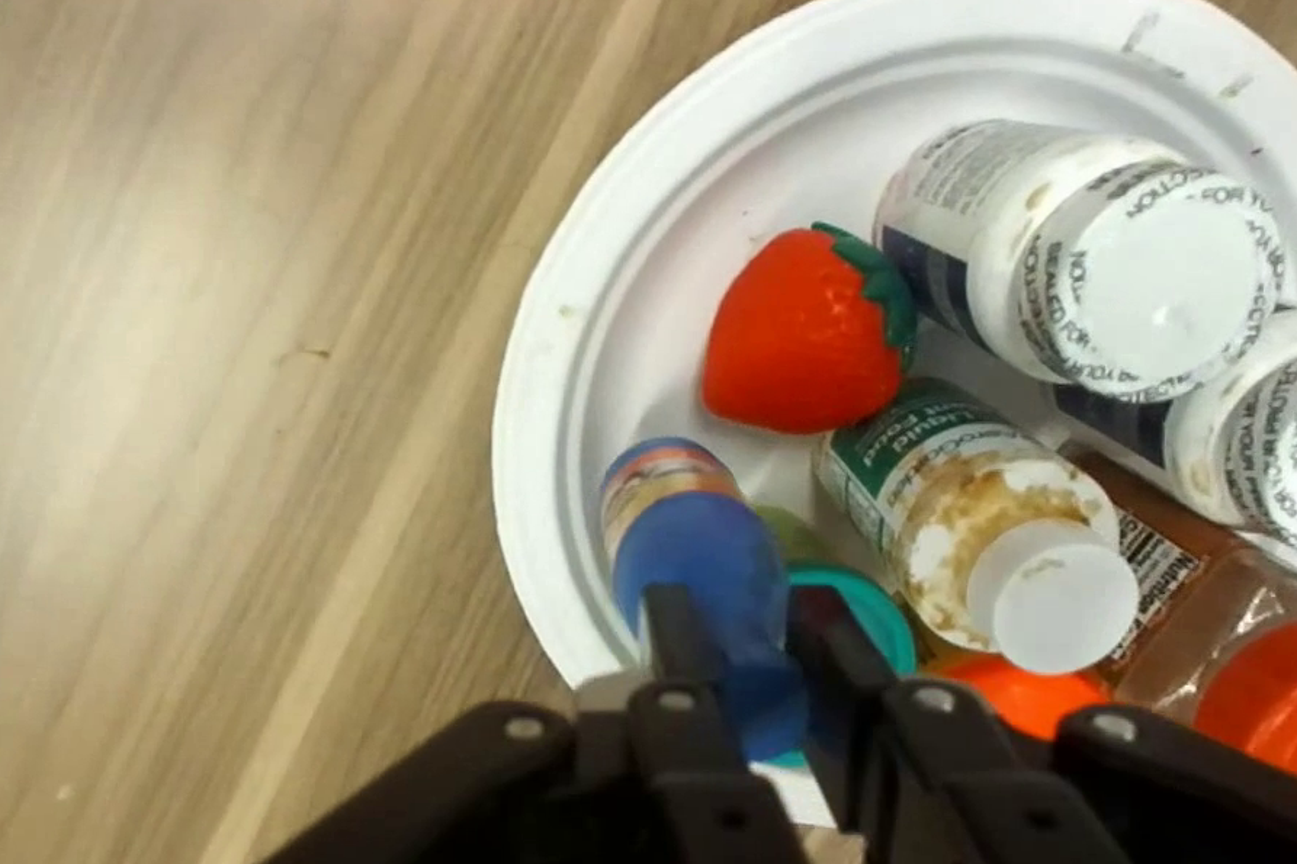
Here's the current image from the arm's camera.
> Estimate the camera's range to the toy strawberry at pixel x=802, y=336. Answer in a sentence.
It's about 0.22 meters away.
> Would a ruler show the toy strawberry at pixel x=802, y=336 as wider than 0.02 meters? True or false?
true
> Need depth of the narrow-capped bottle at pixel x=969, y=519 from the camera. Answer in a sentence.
The narrow-capped bottle at pixel x=969, y=519 sits about 0.20 meters away.
